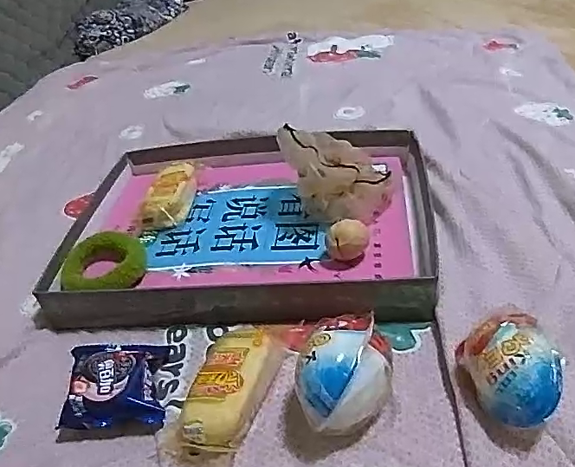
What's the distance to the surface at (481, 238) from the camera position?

0.405 m

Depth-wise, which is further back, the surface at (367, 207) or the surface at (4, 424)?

the surface at (367, 207)

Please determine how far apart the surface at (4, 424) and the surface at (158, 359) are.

0.118 m

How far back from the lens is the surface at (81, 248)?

0.439 m

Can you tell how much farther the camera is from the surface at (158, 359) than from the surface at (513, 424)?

0.097 m

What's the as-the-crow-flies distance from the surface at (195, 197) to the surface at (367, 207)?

0.174 m

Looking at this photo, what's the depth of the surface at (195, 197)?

0.514 m

